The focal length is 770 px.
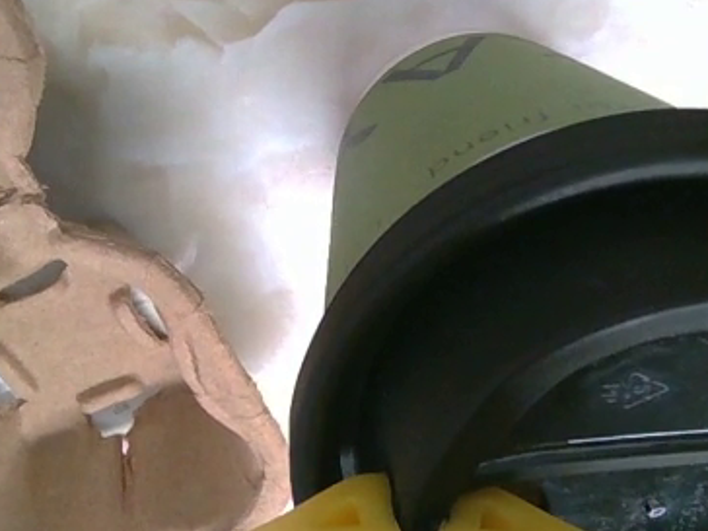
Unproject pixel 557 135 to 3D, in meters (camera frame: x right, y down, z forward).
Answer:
(0.022, -0.014, 0.079)

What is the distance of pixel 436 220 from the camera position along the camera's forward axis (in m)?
0.079

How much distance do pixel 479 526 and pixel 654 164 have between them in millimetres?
41

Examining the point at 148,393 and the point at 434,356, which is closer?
the point at 434,356

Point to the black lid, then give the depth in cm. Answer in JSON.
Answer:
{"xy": [681, 353], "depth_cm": 7.8}

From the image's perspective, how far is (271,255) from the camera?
0.205m

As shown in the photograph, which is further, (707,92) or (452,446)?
(707,92)

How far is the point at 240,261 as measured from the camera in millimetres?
205

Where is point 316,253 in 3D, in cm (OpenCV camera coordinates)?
(-1.0, -0.3, 20.5)

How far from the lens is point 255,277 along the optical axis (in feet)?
0.682

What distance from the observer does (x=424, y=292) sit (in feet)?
0.276

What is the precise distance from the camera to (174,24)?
0.173 meters

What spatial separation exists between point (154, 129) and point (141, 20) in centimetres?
2.6

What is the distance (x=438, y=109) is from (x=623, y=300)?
0.059 metres

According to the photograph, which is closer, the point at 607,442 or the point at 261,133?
the point at 607,442

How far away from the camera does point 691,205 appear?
0.252 ft

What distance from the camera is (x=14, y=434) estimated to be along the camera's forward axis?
0.220 m

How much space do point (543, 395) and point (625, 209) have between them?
0.070ft
